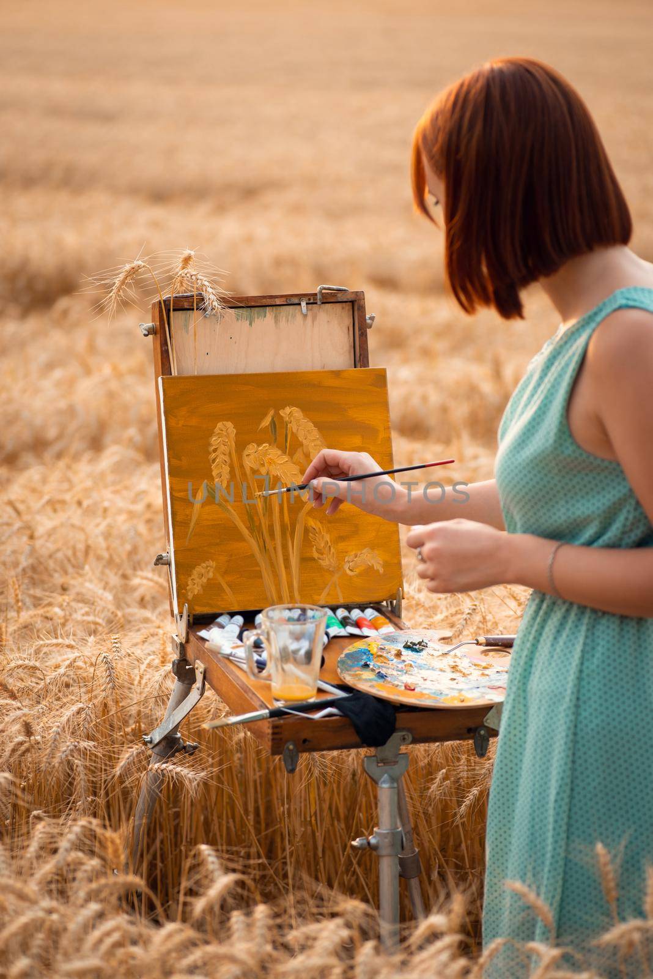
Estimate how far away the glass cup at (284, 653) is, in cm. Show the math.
Edge pixels: (284, 605), (284, 702)
Real span: about 10.9 cm
Span in pixels = 702 - 605 = 97 px
Focal length: about 2120 px
Distance from the camera = focal length * real span / span in pixels = 2120 * 10.9 / 97 = 238.2 cm
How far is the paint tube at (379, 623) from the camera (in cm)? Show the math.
Edge pixels: (369, 607), (389, 633)
Real span: about 4.1 cm
Span in pixels = sqrt((389 - 369)^2 + (633 - 607)^2) = 33 px
Distance from the camera = focal length * real span / span in pixels = 2120 * 4.1 / 33 = 263.4 cm
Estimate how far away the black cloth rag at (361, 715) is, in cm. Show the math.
Edge pixels: (343, 695), (383, 745)
Real span: about 7.1 cm
Span in pixels = sqrt((383 - 343)^2 + (745 - 695)^2) = 64 px
Distance from the camera = focal length * real span / span in pixels = 2120 * 7.1 / 64 = 235.2 cm
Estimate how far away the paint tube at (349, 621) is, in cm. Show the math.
Edge pixels: (337, 608), (358, 636)
Real span: about 4.4 cm
Span in pixels = sqrt((358 - 337)^2 + (636 - 608)^2) = 35 px
Distance from the camera = focal length * real span / span in pixels = 2120 * 4.4 / 35 = 266.5 cm
